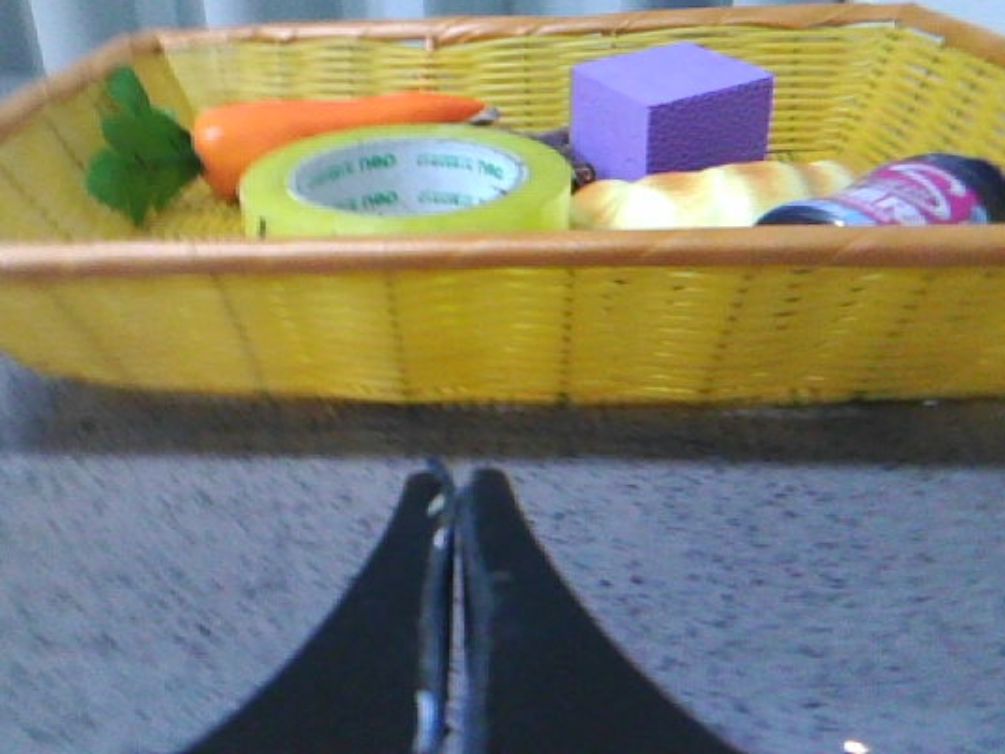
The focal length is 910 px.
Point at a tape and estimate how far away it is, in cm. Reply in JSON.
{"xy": [401, 178], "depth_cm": 35.1}
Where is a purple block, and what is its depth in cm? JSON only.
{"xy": [676, 107], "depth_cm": 36.0}
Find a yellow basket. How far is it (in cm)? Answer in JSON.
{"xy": [904, 296], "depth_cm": 22.5}
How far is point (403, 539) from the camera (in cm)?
9.3
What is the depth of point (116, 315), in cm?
24.6
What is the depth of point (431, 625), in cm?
7.9
